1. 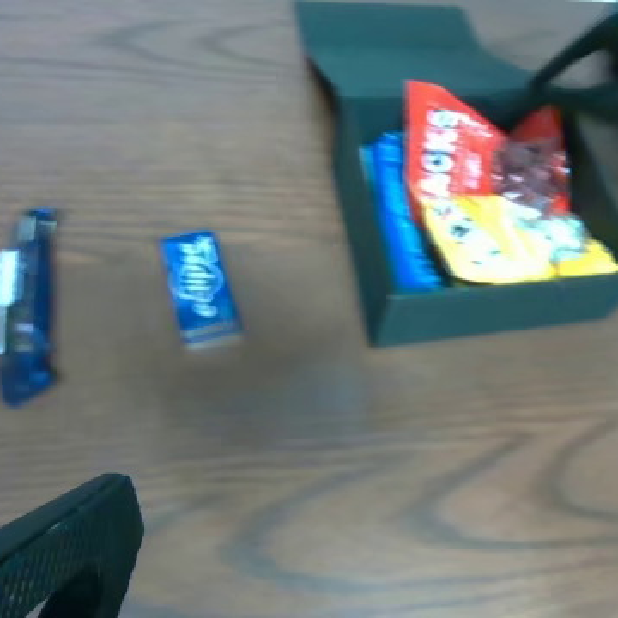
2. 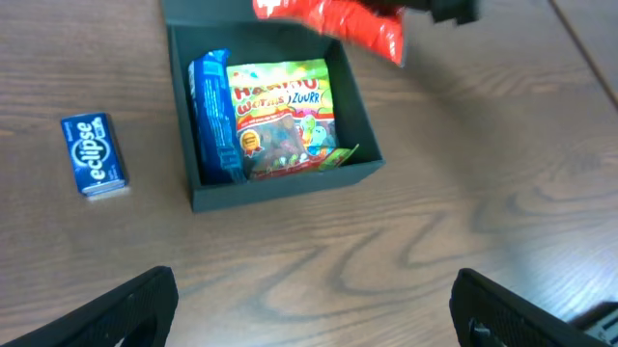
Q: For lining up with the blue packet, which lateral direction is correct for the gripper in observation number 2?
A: left
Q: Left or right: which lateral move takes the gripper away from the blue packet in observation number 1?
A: left
